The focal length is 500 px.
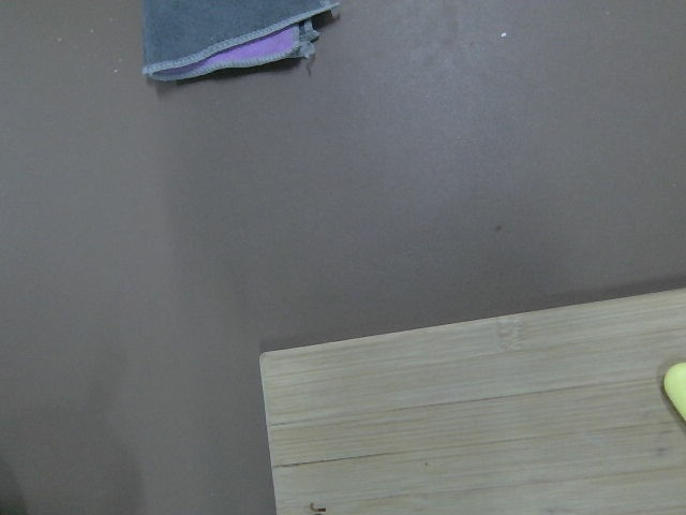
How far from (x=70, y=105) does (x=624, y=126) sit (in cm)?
37.2

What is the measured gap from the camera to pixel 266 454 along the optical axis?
30.0cm

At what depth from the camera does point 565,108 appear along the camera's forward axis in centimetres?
29.9

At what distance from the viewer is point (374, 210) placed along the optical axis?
0.311m

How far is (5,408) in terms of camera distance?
0.335m

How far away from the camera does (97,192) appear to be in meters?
0.346

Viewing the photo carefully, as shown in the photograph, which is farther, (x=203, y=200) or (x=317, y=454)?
(x=203, y=200)

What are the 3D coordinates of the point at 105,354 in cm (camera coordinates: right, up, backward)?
(-15.8, -6.5, -32.8)

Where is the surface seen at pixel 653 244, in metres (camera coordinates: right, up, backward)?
(0.175, 0.007, -0.280)

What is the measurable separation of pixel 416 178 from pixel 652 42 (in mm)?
161

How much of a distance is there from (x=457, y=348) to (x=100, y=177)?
26.7 cm

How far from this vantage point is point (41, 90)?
36.6 cm

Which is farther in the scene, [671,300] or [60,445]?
[60,445]

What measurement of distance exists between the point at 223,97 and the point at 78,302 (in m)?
0.171

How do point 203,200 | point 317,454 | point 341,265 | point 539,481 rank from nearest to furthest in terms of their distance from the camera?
point 539,481
point 317,454
point 341,265
point 203,200

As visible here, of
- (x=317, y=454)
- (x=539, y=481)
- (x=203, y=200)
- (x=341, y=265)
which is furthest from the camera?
(x=203, y=200)

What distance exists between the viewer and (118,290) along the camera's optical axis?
0.333m

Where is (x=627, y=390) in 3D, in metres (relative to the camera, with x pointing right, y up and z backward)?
(0.146, -0.069, -0.256)

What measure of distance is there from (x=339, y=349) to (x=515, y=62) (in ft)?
0.678

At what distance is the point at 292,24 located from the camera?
1.083 feet

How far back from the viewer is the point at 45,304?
1.118 feet

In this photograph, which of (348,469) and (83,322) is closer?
(348,469)

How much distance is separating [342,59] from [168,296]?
0.637 ft
